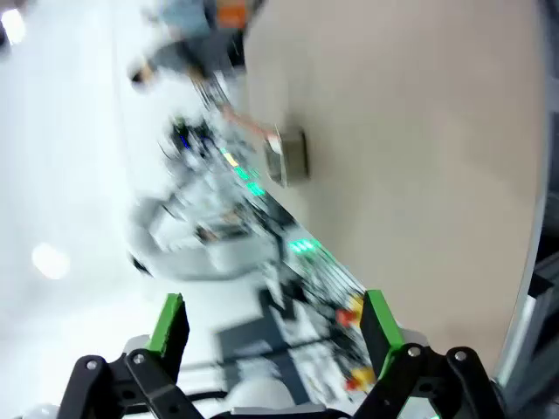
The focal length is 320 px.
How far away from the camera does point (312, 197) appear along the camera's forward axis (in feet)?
2.269

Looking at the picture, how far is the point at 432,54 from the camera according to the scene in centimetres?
24.3

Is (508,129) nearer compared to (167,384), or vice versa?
(167,384)

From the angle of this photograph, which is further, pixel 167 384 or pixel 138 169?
pixel 138 169

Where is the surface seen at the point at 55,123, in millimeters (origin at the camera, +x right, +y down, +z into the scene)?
(-2694, -1105, 2997)

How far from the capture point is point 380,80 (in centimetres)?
34.0

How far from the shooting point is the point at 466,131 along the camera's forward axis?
0.229 meters

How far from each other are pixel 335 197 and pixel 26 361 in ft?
9.667

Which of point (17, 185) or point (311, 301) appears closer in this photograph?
point (311, 301)

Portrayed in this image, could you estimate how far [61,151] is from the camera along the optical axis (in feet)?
10.065

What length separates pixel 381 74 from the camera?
0.336 m

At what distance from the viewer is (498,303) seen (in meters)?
0.213

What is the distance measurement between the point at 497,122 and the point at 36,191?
4158mm

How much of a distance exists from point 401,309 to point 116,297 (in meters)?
3.426

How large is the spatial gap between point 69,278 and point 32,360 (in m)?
1.499

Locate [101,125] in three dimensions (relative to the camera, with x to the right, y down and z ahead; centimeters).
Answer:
(-212.0, -107.4, 323.7)

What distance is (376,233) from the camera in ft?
1.380
